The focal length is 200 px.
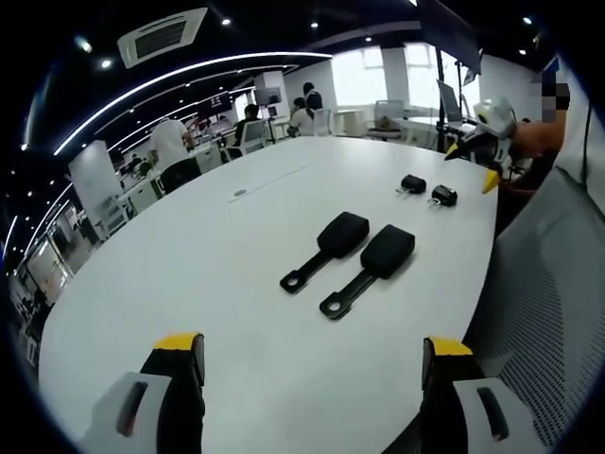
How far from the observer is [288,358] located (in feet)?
0.583

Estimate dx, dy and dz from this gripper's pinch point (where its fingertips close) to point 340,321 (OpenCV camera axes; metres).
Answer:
(0.027, 0.027, 0.089)

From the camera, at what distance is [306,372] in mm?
165

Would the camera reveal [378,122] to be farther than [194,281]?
Yes

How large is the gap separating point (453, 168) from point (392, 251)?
488mm

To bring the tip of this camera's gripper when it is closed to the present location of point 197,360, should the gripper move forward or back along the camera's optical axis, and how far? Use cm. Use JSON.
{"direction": "back", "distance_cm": 4.7}

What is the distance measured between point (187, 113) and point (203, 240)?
6.394 meters

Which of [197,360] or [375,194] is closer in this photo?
[197,360]

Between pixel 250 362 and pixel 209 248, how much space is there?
23.7 cm

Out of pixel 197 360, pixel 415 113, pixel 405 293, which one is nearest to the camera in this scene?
pixel 197 360

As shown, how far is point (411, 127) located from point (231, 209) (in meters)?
2.233

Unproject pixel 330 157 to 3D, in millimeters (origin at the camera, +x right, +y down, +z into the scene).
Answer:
(61, -295, 652)

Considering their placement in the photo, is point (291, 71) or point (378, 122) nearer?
point (378, 122)

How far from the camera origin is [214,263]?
30.5cm

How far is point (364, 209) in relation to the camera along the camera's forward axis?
364mm

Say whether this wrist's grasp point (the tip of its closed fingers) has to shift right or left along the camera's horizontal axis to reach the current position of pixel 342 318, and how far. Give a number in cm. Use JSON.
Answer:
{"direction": "right", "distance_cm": 2.9}

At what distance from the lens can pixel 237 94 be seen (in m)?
4.530

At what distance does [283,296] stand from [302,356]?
0.082 metres

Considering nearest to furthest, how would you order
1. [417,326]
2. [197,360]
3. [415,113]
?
[197,360] < [417,326] < [415,113]

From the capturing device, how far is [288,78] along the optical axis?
4.420 metres

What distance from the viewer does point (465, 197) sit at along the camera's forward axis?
1.166ft

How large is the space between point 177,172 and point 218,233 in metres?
2.131

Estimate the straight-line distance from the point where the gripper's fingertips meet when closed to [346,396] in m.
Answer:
0.088

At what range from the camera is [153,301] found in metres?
0.248

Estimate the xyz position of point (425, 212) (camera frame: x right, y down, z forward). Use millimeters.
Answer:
(213, -57, 333)

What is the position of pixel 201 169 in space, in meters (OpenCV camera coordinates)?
(-1.459, -0.957, 2.228)

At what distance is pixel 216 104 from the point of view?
2496 millimetres
